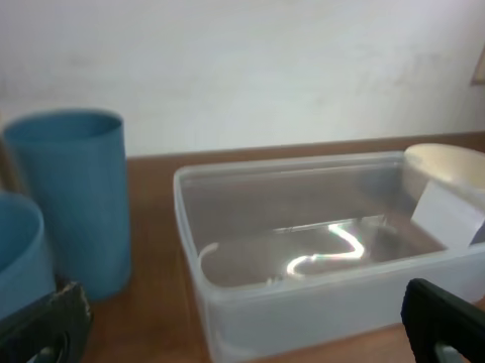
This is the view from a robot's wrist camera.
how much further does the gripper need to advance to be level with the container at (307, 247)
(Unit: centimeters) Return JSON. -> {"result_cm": 26.2}
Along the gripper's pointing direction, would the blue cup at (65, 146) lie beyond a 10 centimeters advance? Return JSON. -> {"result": true}
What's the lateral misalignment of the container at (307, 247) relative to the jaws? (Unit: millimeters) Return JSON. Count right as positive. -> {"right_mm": 72}
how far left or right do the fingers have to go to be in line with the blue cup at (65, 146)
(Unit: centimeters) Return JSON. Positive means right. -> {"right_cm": -13.0}
